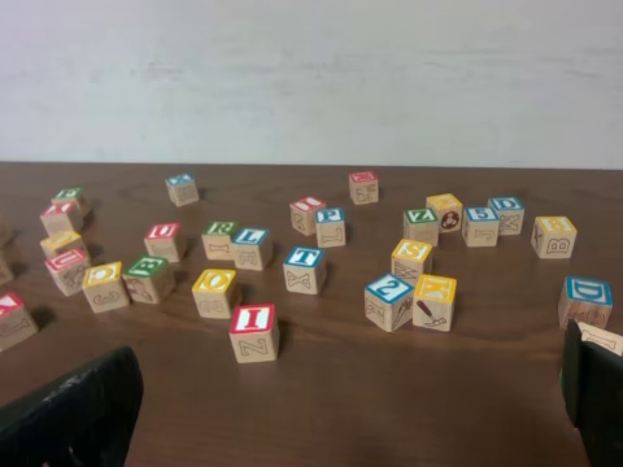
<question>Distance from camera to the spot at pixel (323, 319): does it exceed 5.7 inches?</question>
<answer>yep</answer>
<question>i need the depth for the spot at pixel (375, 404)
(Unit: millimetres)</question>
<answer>roughly 274 millimetres</answer>
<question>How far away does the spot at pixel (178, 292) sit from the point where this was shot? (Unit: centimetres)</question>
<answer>roughly 40.1 centimetres</answer>
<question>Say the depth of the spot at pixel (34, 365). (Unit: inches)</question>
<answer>roughly 13.5 inches</answer>
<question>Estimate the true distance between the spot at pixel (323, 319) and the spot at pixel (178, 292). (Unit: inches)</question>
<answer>roughly 5.7 inches</answer>
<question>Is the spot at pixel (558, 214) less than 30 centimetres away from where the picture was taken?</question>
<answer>nope</answer>
